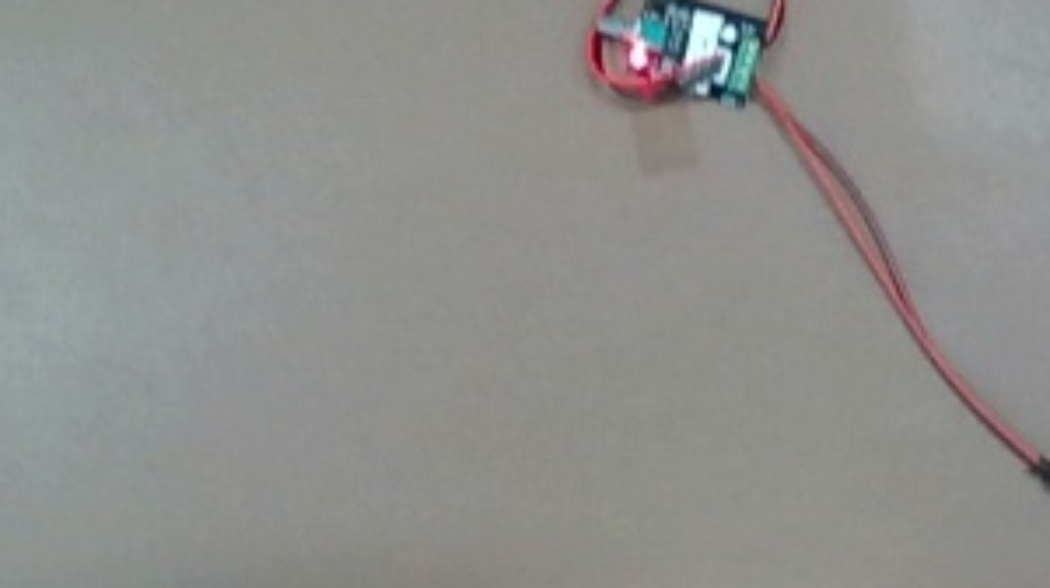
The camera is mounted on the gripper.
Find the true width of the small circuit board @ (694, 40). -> 35 mm
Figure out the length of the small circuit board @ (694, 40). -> 50 mm
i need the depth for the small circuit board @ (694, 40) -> 530 mm
